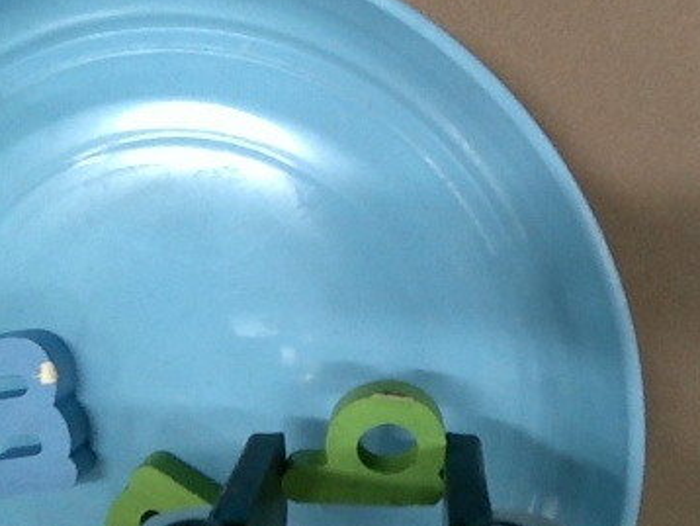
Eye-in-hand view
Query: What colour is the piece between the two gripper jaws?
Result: The piece between the jaws is green.
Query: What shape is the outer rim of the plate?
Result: Round, like a circle
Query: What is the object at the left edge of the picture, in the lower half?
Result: It is a blue toy letter that looks like a B, partly cut off by the edge of the picture.
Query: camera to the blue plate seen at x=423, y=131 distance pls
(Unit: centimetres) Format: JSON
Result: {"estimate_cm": 15.5}
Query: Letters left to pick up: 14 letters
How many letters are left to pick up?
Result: 14 letters
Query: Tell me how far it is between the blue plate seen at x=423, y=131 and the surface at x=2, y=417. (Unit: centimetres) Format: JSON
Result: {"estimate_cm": 11.5}
